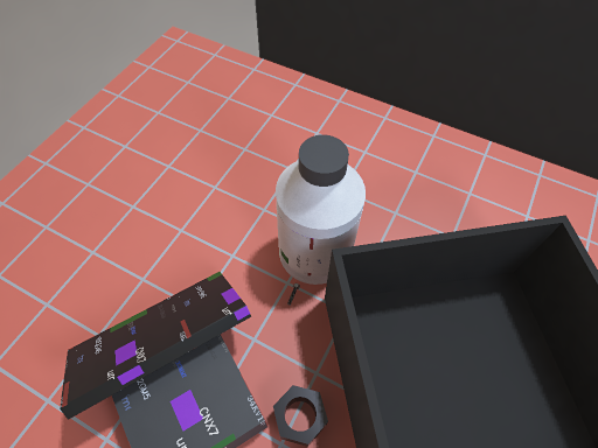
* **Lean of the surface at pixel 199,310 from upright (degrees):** 50
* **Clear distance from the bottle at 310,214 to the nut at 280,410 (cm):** 8
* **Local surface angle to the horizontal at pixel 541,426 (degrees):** 0
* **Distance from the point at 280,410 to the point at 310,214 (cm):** 13
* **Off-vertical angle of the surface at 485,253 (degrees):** 0
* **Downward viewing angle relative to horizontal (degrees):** 58
